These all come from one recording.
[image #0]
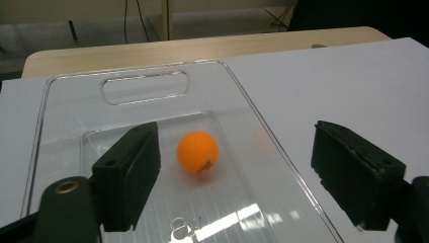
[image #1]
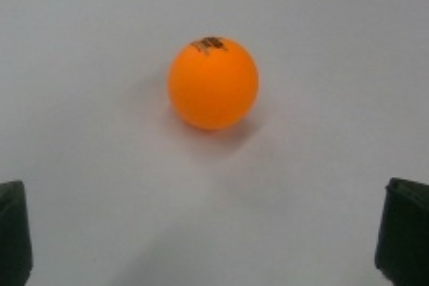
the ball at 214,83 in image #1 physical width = 4 cm
